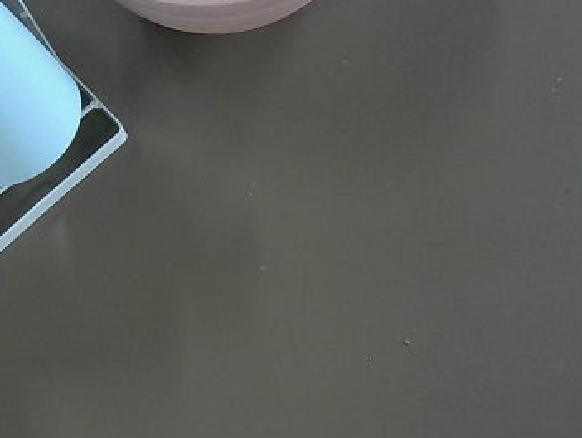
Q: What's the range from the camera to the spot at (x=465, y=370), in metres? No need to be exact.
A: 0.43
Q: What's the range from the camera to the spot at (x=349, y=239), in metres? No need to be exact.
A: 0.45
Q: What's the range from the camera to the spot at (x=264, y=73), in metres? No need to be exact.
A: 0.48
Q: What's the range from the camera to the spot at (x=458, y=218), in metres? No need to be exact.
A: 0.45
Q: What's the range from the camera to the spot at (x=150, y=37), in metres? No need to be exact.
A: 0.48
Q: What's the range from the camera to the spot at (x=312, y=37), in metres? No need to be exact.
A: 0.48
